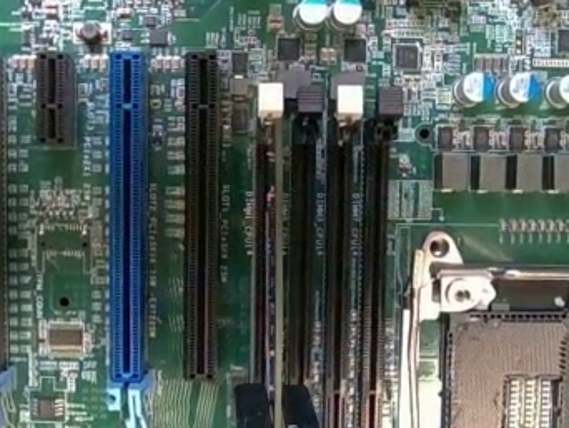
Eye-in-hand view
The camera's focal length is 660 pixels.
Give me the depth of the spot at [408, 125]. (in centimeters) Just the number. 19.0
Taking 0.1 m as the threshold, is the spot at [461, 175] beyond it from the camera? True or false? true
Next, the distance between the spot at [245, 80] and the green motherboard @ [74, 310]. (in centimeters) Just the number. 8.2
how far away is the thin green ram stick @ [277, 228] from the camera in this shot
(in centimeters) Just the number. 18.3
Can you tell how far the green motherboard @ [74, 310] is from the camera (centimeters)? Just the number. 18.4
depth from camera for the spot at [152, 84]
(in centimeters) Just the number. 18.4
